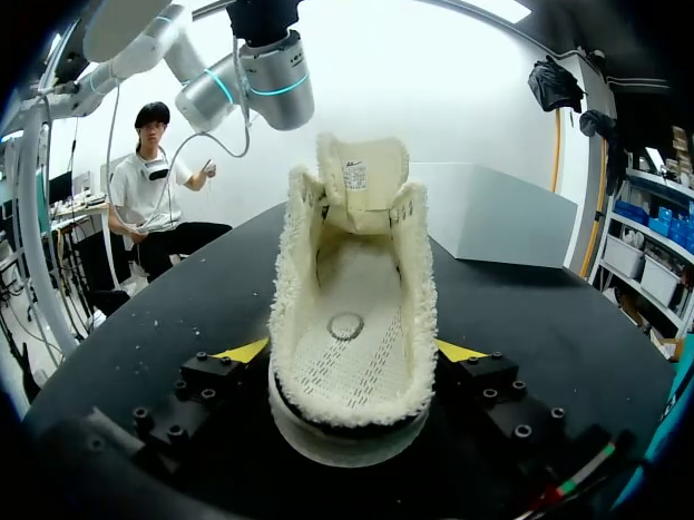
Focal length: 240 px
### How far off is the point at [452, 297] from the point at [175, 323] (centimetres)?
Measured point to point, the point at [175, 323] and the point at [452, 297] are 24.6 cm apart.

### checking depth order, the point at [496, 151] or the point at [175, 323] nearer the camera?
In the comparison between the point at [496, 151] and the point at [175, 323], the closer to the camera is the point at [175, 323].

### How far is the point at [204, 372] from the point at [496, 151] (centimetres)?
The vector from the point at [204, 372] to the point at [496, 151] has a length of 163.9 cm.

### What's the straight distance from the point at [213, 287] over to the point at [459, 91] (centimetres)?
The distance from the point at [213, 287] to the point at [459, 91] is 158.2 cm.

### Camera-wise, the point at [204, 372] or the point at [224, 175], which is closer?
In the depth comparison of the point at [204, 372] and the point at [224, 175], the closer one is the point at [204, 372].

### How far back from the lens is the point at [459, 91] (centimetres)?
In camera coordinates, the point at [459, 91] has a depth of 104.0 cm.

